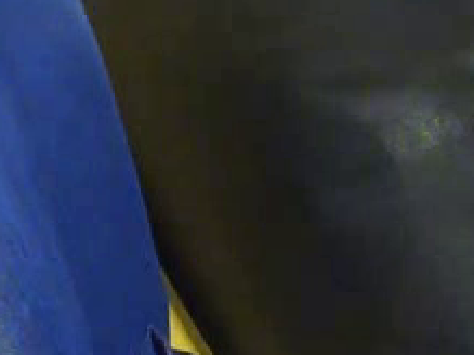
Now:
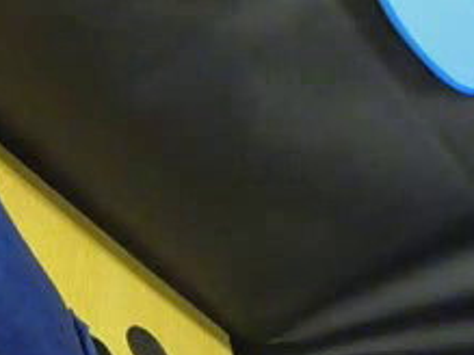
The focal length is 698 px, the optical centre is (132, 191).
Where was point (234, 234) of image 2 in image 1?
out of view
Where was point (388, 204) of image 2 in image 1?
out of view
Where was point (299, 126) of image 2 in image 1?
out of view
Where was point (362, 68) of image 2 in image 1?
out of view
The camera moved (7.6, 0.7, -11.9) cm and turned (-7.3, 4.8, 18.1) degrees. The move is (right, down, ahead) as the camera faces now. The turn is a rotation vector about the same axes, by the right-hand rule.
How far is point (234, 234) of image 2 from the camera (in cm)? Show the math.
Same point in image 1: out of view, so can't triangulate
Estimated depth ≈ 64.3 cm
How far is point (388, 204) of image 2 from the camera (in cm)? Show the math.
Same point in image 1: out of view, so can't triangulate
Estimated depth ≈ 62.0 cm
